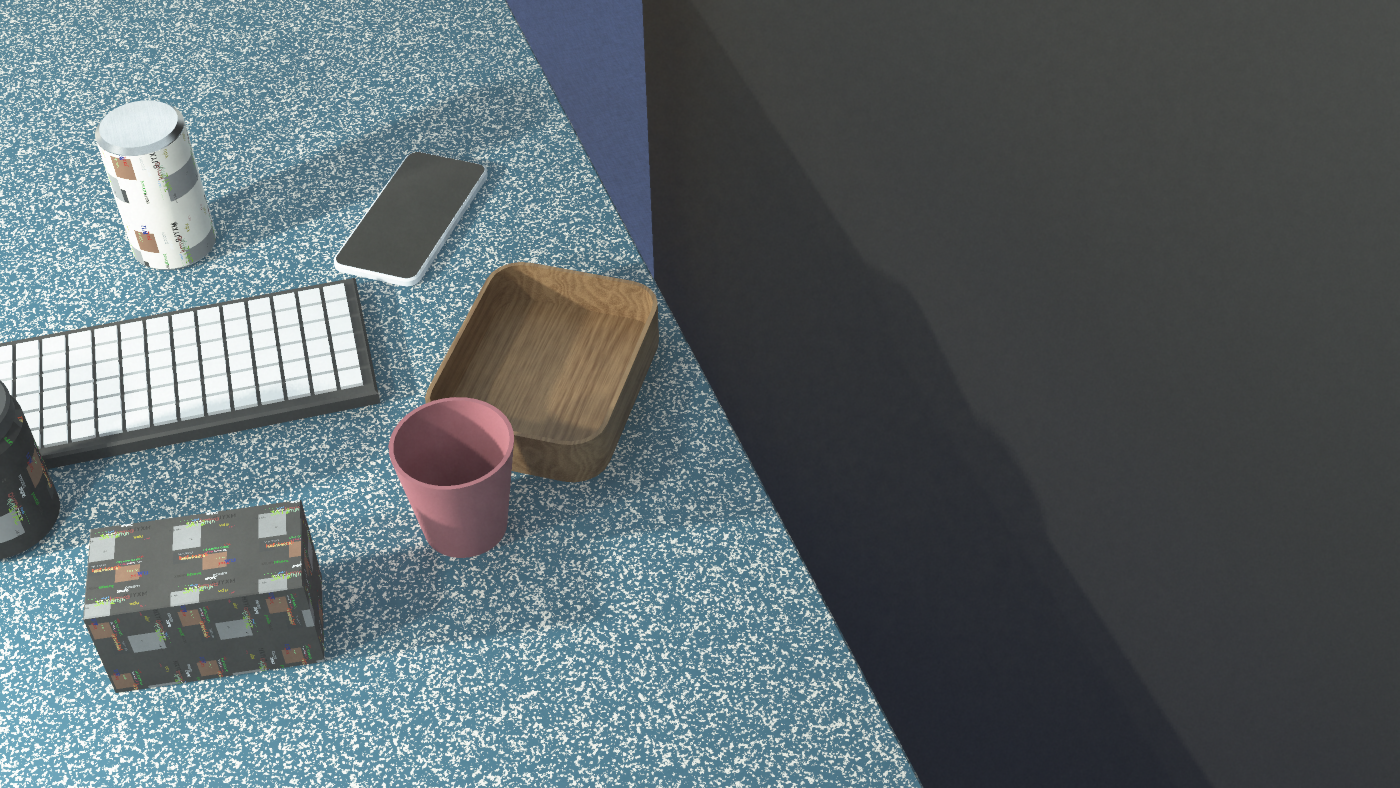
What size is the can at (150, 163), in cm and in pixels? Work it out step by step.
Actual span ≈ 13.3 cm
Edge pixels: (131, 102), (184, 266)
Span in pixels = sqrt((184 - 131)^2 + (266 - 102)^2) = 172 px
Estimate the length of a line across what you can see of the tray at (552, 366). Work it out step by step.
Actual span ≈ 14.4 cm
Edge pixels: (460, 328), (634, 401)
Span in pixels = sqrt((634 - 460)^2 + (401 - 328)^2) = 189 px
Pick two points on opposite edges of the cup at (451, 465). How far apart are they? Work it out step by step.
Actual span ≈ 10.5 cm
Edge pixels: (451, 398), (451, 556)
Span in pixels = 556 - 398 = 158 px
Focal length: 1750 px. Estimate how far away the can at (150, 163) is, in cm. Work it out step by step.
Distance from the camera = focal length * actual span / span in pixels = 1750 * 13.3 / 172 = 135.3 cm
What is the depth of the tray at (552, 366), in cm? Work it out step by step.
Distance from the camera = focal length * actual span / span in pixels = 1750 * 14.4 / 189 = 133.3 cm
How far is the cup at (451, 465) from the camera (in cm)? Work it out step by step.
Distance from the camera = focal length * actual span / span in pixels = 1750 * 10.5 / 158 = 116.3 cm
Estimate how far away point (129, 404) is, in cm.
126.0
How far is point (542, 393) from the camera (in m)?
1.281
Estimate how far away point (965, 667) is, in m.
1.530
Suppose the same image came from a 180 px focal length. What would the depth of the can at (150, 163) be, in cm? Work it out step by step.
Distance from the camera = focal length * actual span / span in pixels = 180 * 13.3 / 172 = 13.9 cm
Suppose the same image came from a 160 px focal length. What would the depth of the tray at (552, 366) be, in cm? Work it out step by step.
Distance from the camera = focal length * actual span / span in pixels = 160 * 14.4 / 189 = 12.2 cm
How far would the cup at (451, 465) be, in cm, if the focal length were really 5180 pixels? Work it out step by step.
Distance from the camera = focal length * actual span / span in pixels = 5180 * 10.5 / 158 = 344.2 cm
